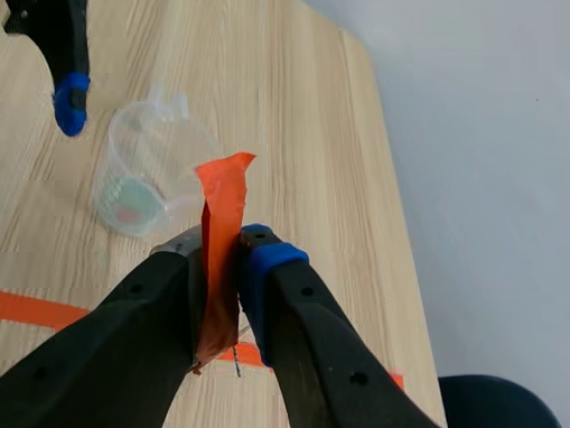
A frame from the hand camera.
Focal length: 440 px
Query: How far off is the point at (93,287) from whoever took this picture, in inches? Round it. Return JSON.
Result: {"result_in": 13}
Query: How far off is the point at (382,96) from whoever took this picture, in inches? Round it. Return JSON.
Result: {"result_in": 36}
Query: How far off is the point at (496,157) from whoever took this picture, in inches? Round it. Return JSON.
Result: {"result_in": 34}
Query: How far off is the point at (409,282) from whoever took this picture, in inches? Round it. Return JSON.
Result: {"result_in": 23}
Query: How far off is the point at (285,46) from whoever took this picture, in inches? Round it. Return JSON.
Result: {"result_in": 27}
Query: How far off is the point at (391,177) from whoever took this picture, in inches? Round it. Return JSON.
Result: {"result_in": 27}
